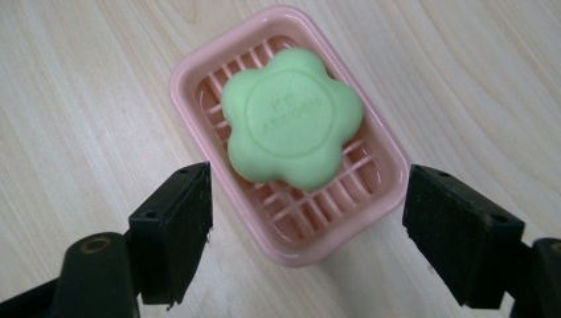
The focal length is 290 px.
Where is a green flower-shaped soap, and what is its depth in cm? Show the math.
Location: (293, 117)
Endpoints: (221, 105), (358, 128)
Size in pixels = sqrt((358 - 221)^2 + (128 - 105)^2) = 139 px
Real size: about 6.2 cm
Depth = focal length * real size / size in pixels = 290 * 6.2 / 139 = 12.9 cm
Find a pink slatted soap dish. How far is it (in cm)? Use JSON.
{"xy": [379, 143], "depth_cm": 14.7}
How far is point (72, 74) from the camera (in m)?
0.183
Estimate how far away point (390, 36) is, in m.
0.181
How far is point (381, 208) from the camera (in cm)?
13.9
